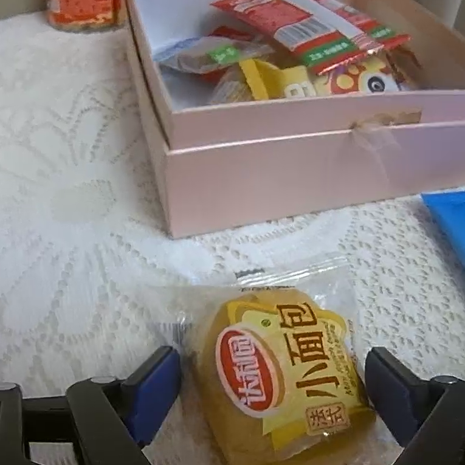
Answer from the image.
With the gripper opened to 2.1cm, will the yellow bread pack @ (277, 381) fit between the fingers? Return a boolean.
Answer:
False
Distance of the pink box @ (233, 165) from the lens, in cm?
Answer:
18.4cm, roughly.
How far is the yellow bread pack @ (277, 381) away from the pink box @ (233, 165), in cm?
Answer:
Just about 9.5cm.
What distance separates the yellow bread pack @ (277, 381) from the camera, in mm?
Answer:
Roughly 124mm.
